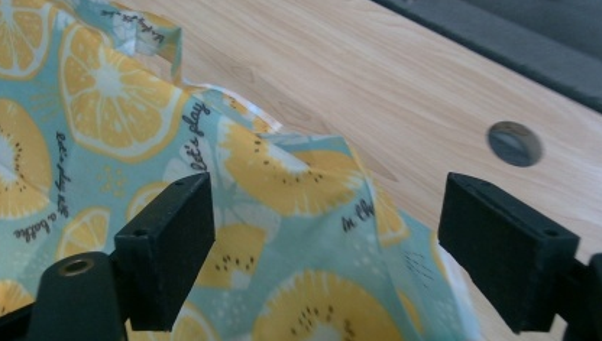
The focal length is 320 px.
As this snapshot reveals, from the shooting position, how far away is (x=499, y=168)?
0.888 ft

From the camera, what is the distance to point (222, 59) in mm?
331

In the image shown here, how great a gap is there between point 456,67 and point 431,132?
93 mm

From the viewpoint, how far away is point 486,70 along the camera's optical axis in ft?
1.065

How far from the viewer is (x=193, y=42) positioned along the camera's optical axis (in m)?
0.343

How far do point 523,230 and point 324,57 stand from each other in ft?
0.975

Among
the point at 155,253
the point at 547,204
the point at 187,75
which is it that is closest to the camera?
the point at 155,253

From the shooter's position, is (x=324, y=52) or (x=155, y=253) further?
(x=324, y=52)

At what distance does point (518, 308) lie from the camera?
0.229ft

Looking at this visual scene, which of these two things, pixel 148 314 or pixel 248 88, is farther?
pixel 248 88

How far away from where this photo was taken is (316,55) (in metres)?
0.334

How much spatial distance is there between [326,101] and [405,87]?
8.2cm

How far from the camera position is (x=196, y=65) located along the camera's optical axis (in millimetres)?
327

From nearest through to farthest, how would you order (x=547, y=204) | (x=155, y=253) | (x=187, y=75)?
(x=155, y=253)
(x=547, y=204)
(x=187, y=75)

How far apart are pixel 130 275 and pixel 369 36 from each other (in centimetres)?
34.8

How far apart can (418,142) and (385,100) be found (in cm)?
5.4

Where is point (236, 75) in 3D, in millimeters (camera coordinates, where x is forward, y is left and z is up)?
(320, 66, 96)

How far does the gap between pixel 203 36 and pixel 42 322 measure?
1.155 ft

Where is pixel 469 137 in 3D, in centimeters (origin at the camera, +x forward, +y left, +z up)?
(28.5, -15.3, 3.0)

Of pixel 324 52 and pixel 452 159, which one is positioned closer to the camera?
pixel 452 159

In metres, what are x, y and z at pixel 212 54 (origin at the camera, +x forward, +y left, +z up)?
(0.334, 0.095, 0.124)

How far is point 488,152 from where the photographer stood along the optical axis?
10.96 inches

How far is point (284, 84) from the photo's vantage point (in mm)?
314
